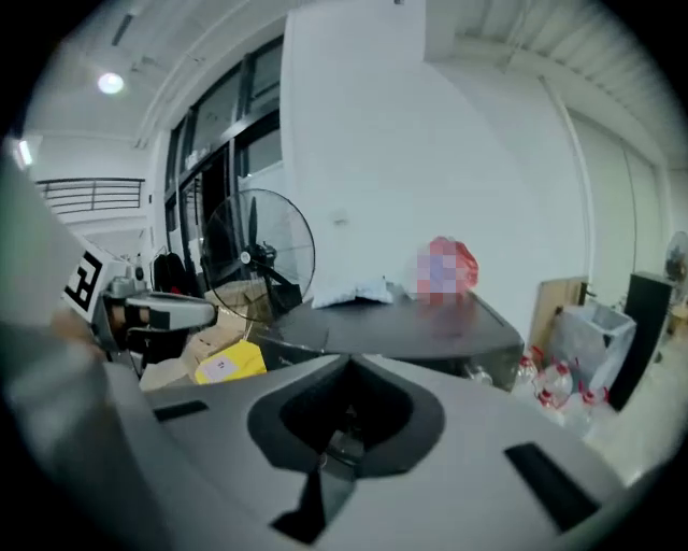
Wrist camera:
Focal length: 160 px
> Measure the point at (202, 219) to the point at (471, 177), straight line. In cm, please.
Approximately 305.4 cm
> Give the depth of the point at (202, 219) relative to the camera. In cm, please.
Approximately 184.3 cm
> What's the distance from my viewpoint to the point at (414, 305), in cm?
Approximately 44.8 cm
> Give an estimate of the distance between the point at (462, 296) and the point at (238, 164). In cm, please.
Approximately 244.3 cm
